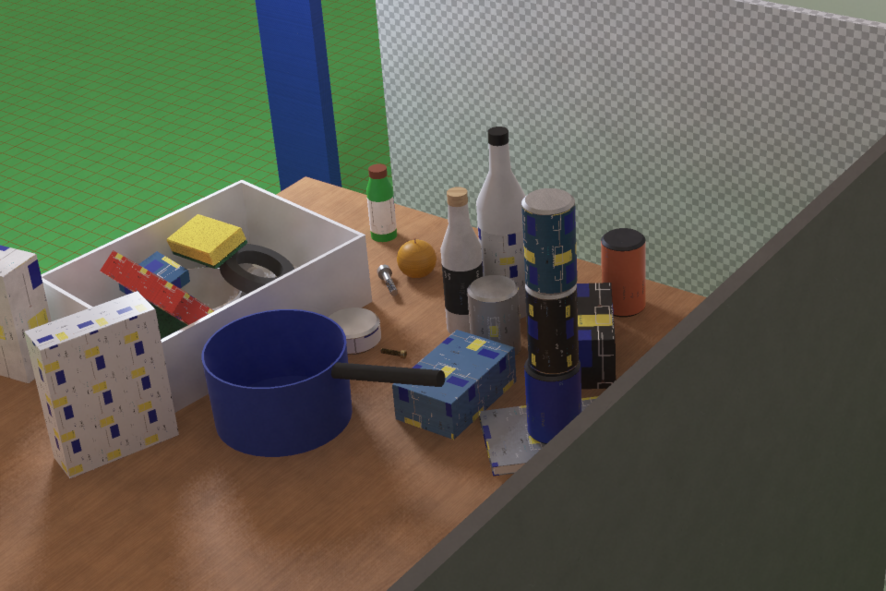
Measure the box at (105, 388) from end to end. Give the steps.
Actual size: about 21.8 cm
Edge pixels: (86, 309), (122, 457)
Size in pixels = sqrt((122 - 86)^2 + (457 - 309)^2) = 152 px
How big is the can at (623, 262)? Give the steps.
Actual size: about 13.4 cm
Edge pixels: (623, 228), (623, 317)
Size in pixels = 317 - 228 = 89 px
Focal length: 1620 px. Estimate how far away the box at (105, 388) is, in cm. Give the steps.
Depth = focal length * actual size / size in pixels = 1620 * 21.8 / 152 = 232.3 cm
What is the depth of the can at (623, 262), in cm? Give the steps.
Depth = focal length * actual size / size in pixels = 1620 * 13.4 / 89 = 243.9 cm
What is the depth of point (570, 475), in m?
1.571
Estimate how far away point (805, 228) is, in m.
1.886
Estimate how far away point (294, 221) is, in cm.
259.2
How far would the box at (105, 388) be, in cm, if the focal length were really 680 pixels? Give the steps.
Depth = focal length * actual size / size in pixels = 680 * 21.8 / 152 = 97.5 cm
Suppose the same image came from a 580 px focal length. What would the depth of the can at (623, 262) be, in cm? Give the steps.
Depth = focal length * actual size / size in pixels = 580 * 13.4 / 89 = 87.3 cm
